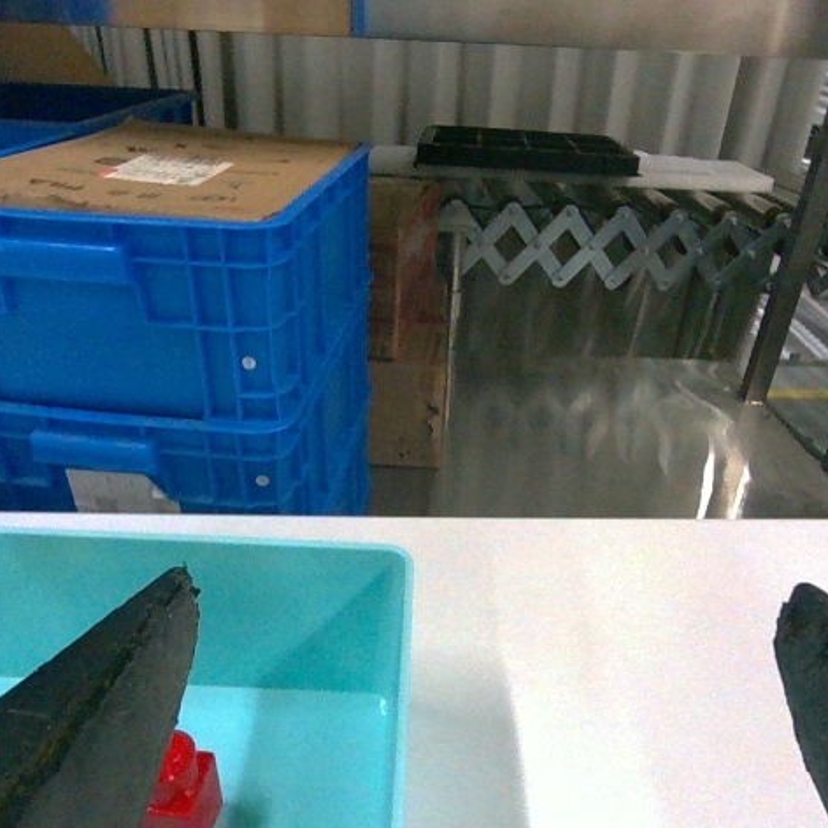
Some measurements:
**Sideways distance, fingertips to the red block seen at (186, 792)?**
Left 4.3 inches.

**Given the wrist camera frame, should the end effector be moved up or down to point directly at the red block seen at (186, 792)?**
Down.

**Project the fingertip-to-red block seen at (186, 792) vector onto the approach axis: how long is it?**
Approx. 4.0 inches.

